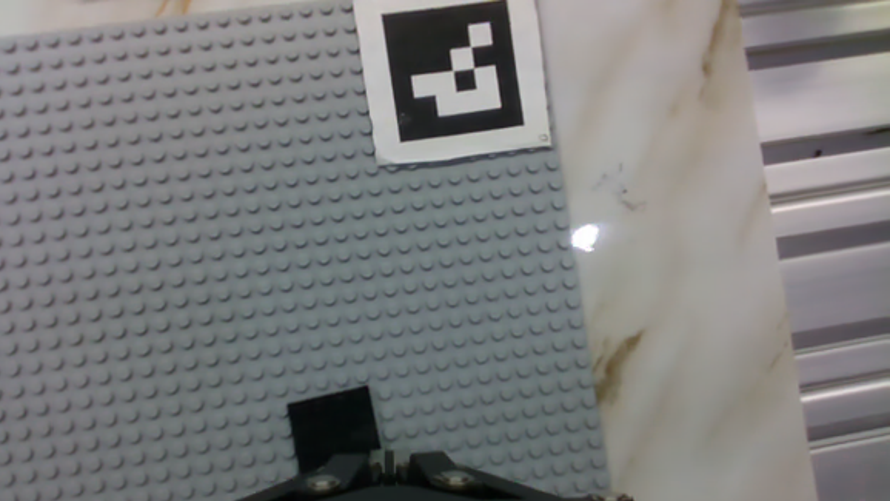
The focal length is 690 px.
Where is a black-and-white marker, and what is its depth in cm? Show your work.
Location: (450, 51)
Edge pixels: (366, 84), (541, 64)
Size in the image = √((541 - 366)² + (84 - 64)²) = 176 px
True size ≈ 7.0 cm
Distance = focal length × true size / size in the image = 690 × 7.0 / 176 = 27.4 cm
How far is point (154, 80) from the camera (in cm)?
26.7
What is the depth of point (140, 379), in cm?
26.5
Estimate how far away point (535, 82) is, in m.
0.278
